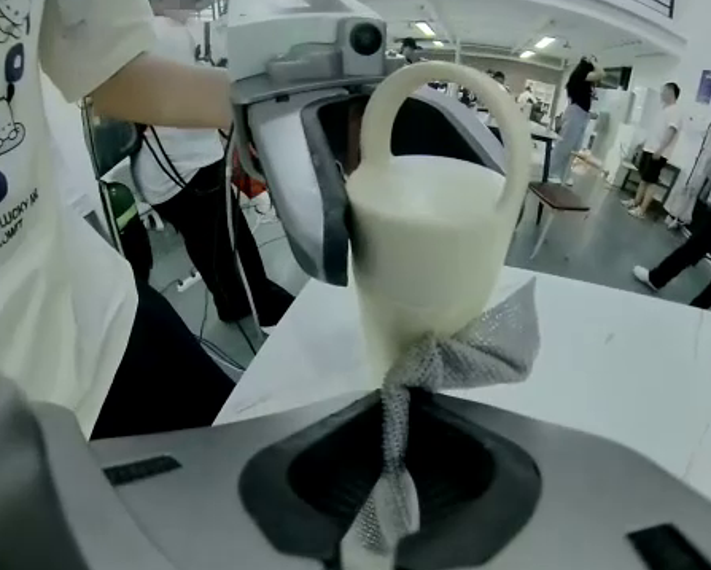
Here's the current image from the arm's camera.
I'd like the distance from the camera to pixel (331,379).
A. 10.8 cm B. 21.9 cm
B
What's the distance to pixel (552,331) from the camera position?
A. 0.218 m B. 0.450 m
A
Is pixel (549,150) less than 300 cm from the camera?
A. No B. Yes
B
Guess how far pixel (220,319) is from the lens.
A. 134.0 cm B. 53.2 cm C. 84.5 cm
A
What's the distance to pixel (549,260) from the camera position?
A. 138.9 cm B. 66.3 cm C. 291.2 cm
A
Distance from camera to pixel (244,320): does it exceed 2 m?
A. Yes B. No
B
